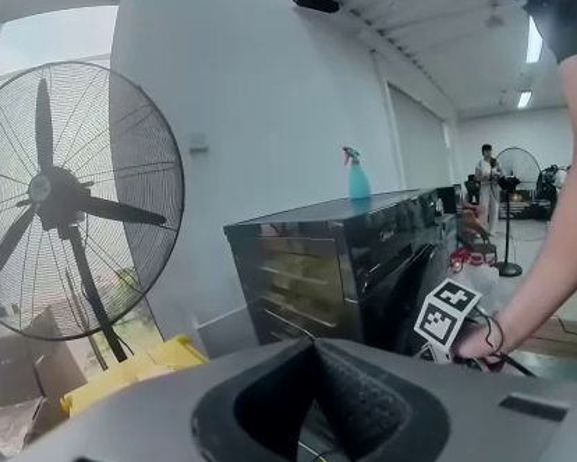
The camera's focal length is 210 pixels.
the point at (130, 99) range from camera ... 0.541 m
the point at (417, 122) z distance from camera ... 2.937 m
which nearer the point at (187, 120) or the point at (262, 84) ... The point at (187, 120)
